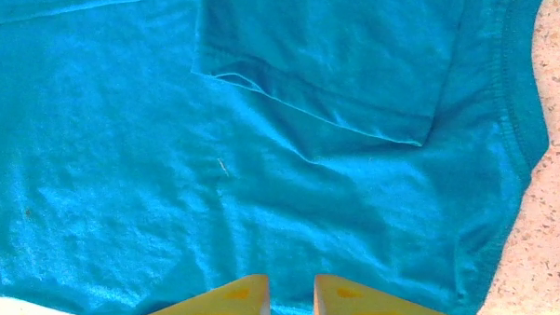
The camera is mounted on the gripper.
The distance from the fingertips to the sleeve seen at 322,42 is 18.5 cm.
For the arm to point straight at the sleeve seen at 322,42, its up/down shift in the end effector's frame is 3.4 cm up.
